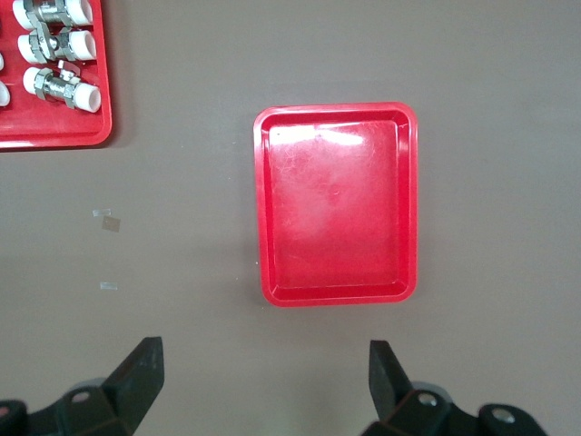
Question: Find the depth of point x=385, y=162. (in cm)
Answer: Around 60 cm.

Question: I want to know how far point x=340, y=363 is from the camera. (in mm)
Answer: Around 646 mm.

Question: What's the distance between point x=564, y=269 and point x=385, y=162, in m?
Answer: About 0.38 m, straight-line.

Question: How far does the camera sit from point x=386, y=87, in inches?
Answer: Approximately 23 in.

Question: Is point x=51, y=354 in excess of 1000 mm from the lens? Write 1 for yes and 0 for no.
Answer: 0

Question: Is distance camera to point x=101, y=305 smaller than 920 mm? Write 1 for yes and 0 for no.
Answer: 1

